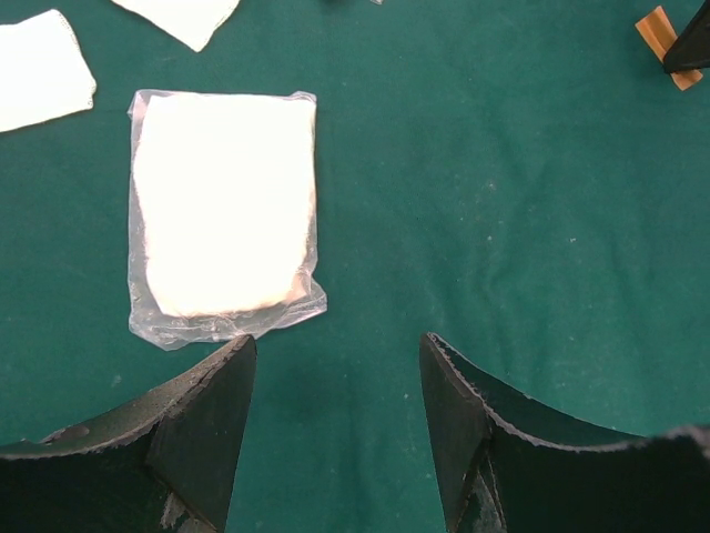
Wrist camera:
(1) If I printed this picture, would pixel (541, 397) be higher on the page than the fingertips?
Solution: no
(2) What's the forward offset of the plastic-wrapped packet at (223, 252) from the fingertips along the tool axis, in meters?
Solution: 0.058 m
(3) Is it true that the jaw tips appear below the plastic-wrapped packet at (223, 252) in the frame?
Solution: yes
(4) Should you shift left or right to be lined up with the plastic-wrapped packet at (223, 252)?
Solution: left
